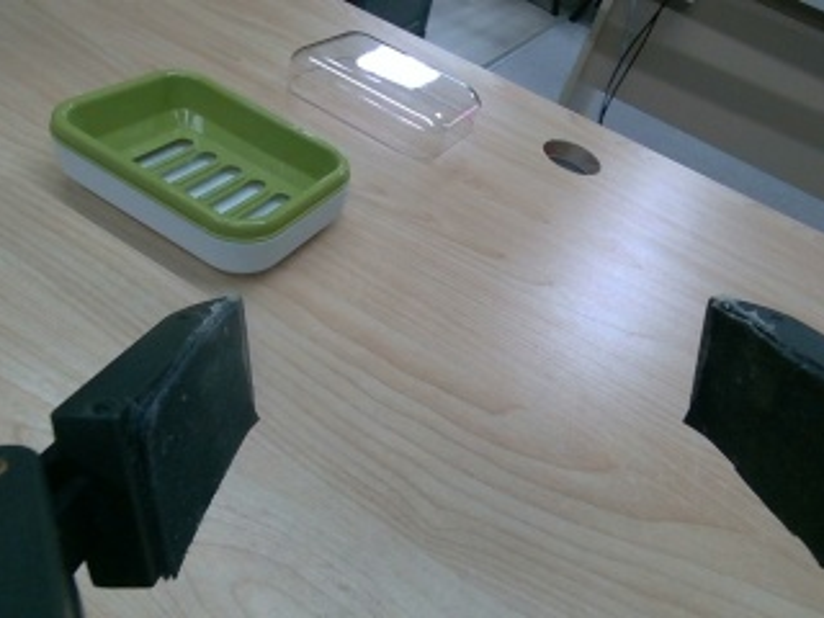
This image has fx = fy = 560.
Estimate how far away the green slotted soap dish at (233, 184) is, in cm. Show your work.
True span ≈ 13.4 cm
Opposite edges: (76, 98), (317, 230)
Span in pixels = √((317 - 76)² + (230 - 98)²) = 275 px
Distance = focal length × true span / span in pixels = 560 × 13.4 / 275 = 27.3 cm
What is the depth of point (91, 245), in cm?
26.1
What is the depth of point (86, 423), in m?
0.061
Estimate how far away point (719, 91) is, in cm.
136.5
